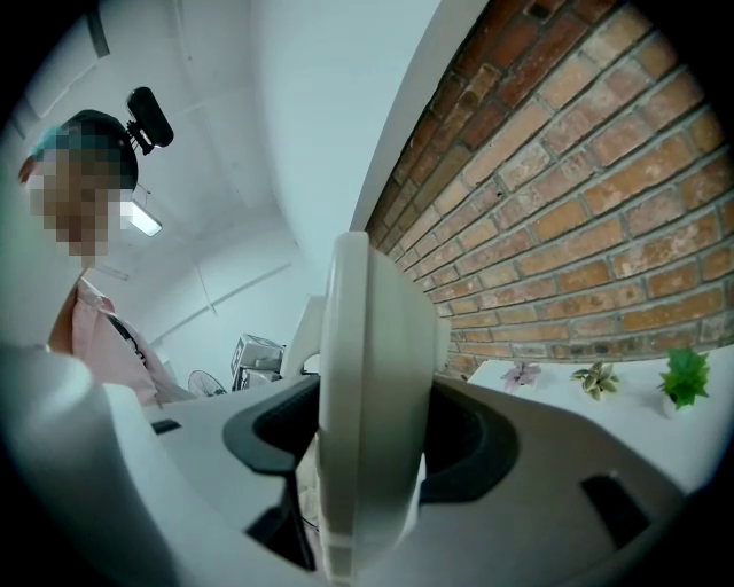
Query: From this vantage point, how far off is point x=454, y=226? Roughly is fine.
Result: Approx. 417 millimeters.
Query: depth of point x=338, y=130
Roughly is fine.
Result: Approx. 377 millimeters.
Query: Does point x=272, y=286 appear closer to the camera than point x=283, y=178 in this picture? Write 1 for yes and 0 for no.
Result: 0
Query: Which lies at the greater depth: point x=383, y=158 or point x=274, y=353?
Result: Point x=383, y=158.
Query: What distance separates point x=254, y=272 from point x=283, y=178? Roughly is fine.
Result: Approx. 1357 millimeters.
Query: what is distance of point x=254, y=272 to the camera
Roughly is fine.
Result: Approx. 2048 millimeters.
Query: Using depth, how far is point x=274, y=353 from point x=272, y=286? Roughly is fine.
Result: Approx. 2128 millimeters.
